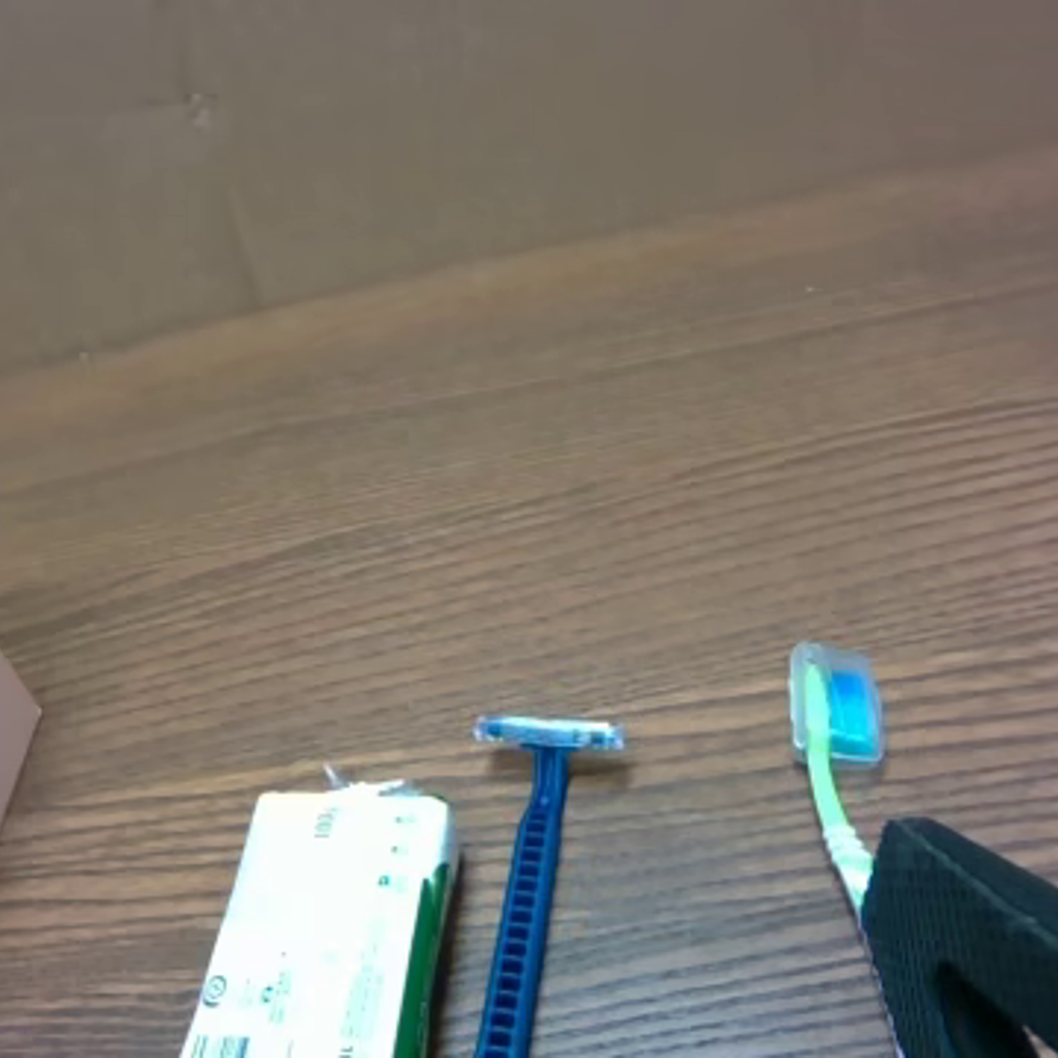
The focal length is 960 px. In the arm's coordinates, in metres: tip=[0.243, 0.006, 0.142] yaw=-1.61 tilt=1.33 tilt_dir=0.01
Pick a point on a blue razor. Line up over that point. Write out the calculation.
Blue razor: pixel (548, 736)
Where the gripper would land: below the picture
Error right in the picture ≈ 0.013 m
Error up in the picture ≈ 0.132 m
Picture right, in the arm's axes = (cos(yaw), sin(yaw)) = (cos(-1.61), sin(-1.61)) = (-0.039, -0.999)
Picture up, in the arm's axes = (-sin(yaw), cos(yaw)) = (0.999, -0.039)
Move = error right · picture right + error up · picture up = 0.013 · (-0.039, -0.999) + 0.132 · (0.999, -0.039) = (0.131, -0.018) m
New position = tip + move = (0.243, 0.006) + (0.131, -0.018) = (0.374, -0.012) m
Distance to move = √(0.131² + (-0.018)²) = 0.132 m
Already lined up (within 0.02 m)? 0.132 ≥ 0.02, so no
